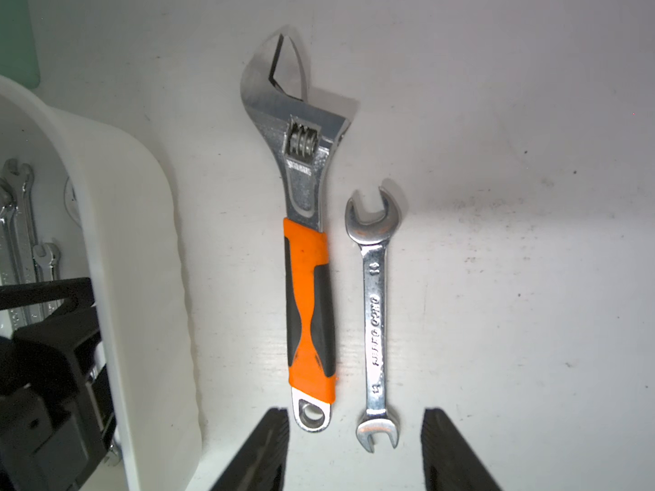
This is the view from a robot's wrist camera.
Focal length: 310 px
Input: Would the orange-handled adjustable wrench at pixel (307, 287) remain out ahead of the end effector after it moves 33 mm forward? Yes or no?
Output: Yes
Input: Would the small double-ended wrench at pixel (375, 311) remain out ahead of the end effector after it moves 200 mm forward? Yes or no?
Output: No
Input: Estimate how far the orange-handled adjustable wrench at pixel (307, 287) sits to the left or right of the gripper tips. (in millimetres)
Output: 23 mm to the left
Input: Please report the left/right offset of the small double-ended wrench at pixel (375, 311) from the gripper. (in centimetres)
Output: 1.5 cm to the right
